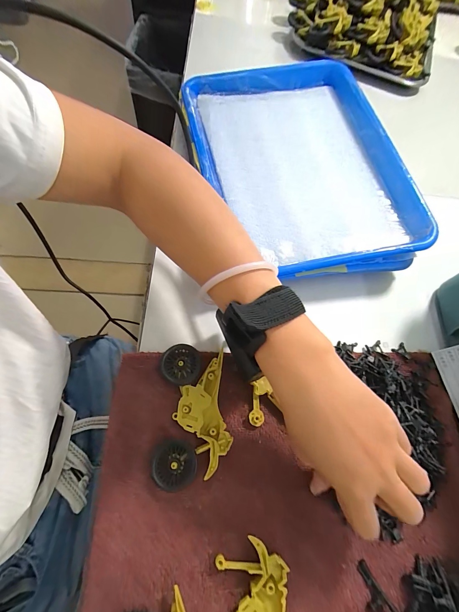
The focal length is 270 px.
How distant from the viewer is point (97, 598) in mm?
197

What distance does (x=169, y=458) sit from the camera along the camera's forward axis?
233 millimetres

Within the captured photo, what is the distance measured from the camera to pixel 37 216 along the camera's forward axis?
40.59 inches

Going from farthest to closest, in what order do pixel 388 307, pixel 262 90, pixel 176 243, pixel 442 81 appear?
pixel 442 81
pixel 262 90
pixel 388 307
pixel 176 243

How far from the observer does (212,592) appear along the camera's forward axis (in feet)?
0.68

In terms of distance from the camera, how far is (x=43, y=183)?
0.18 meters

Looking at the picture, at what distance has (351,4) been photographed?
1.505 feet

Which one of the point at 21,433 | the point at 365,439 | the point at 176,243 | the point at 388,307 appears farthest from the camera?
the point at 388,307

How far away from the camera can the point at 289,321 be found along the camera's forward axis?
184 mm

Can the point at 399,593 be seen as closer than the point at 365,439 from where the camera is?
No

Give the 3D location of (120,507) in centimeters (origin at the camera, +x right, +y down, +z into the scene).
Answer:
(-8.7, 16.1, 21.9)

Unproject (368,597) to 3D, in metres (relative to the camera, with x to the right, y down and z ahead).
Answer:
(0.111, 0.231, 0.217)

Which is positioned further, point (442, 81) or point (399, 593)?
point (442, 81)

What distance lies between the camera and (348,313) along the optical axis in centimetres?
31.2

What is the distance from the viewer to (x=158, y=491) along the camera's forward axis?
228 mm

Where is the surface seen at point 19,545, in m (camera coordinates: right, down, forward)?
(-0.216, 0.247, 0.282)

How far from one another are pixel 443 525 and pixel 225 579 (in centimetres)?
19.4

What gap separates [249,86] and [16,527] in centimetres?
62.4

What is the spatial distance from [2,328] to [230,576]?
263mm

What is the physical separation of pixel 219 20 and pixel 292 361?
0.66 metres

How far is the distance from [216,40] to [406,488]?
2.604 ft

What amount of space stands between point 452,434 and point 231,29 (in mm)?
751

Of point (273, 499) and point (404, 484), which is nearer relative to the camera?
point (404, 484)
